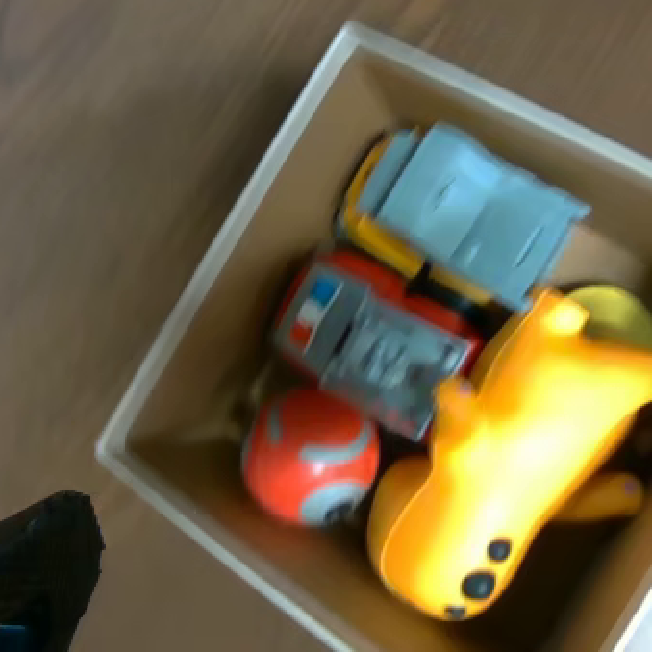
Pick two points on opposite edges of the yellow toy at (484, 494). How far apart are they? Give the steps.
True size ≈ 11.6 cm
Edges: (406, 599), (599, 342)
Size in pixels = sqrt((599 - 406)^2 + (599 - 342)^2) = 321 px
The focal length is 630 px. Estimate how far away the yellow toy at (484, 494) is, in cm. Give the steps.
Distance from the camera = focal length * true size / size in pixels = 630 * 11.6 / 321 = 22.8 cm
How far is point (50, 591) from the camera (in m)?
0.09
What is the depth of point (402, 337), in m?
0.24
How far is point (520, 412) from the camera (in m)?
0.22
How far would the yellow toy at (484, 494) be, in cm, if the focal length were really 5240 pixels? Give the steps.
Distance from the camera = focal length * true size / size in pixels = 5240 * 11.6 / 321 = 189.4 cm
